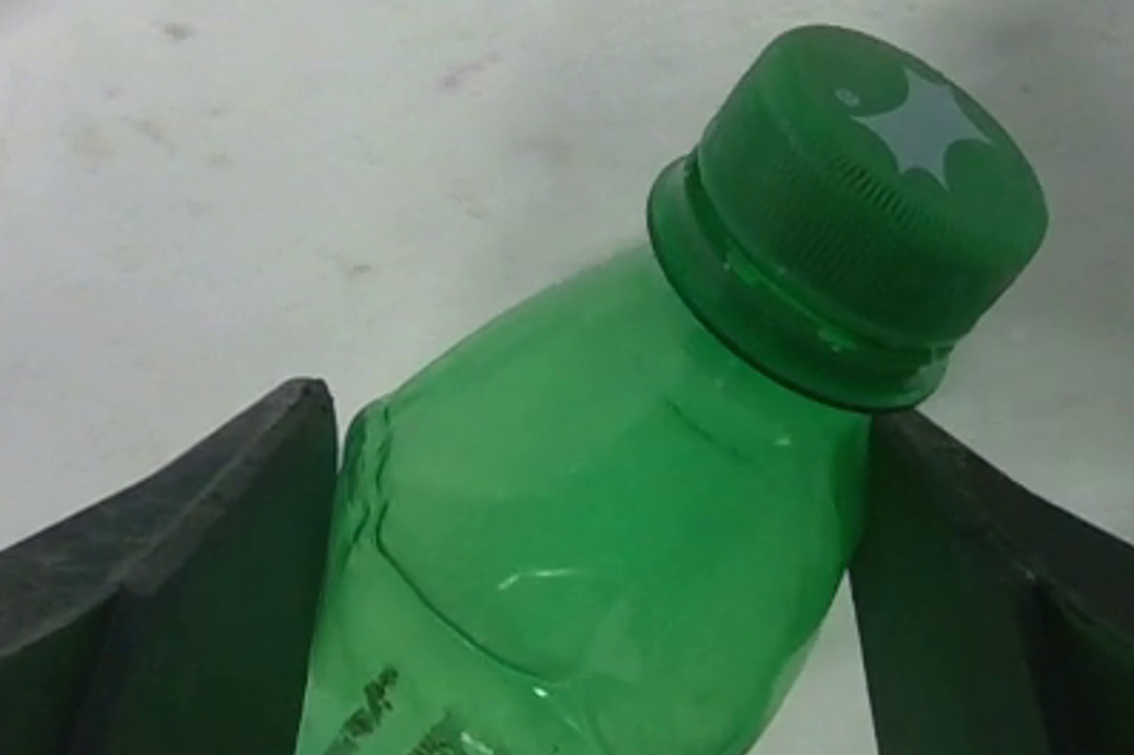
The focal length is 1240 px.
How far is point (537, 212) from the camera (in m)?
0.191
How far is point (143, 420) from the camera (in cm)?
24.7
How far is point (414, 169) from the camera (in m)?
0.198
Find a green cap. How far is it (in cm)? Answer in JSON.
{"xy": [856, 209], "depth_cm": 11.2}
